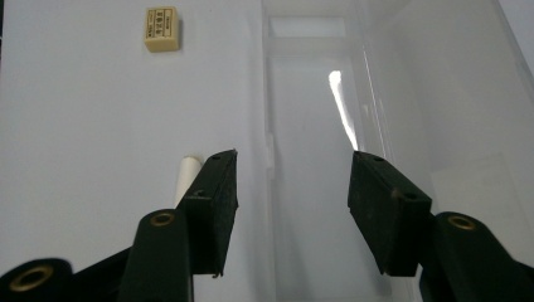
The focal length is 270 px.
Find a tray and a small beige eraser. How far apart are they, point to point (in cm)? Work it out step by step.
Tray: at (309, 113), depth ≈ 19.3 cm
Small beige eraser: at (163, 29), depth ≈ 20.2 cm
Offset across the image ≈ 12.4 cm
Depth offset = 20.2 - 19.3 = 0.9 cm
Total distance = sqrt(offset across the image^2 + depth offset^2) = sqrt(12.4^2 + 0.9^2) = 12.4 cm
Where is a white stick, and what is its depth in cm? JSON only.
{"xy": [187, 174], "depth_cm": 16.5}
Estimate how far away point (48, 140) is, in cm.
18.3
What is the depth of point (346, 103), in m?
0.20
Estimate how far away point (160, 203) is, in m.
0.17
